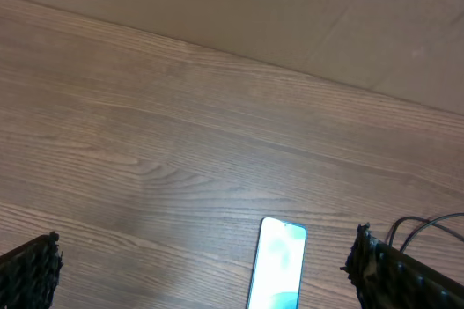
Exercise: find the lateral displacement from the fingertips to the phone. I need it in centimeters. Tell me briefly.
Maybe 13.5 cm to the right.
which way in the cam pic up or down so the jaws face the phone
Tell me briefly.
Down, in the camera frame.
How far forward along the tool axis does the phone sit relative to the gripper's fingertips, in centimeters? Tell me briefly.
The phone: 26.9 cm.
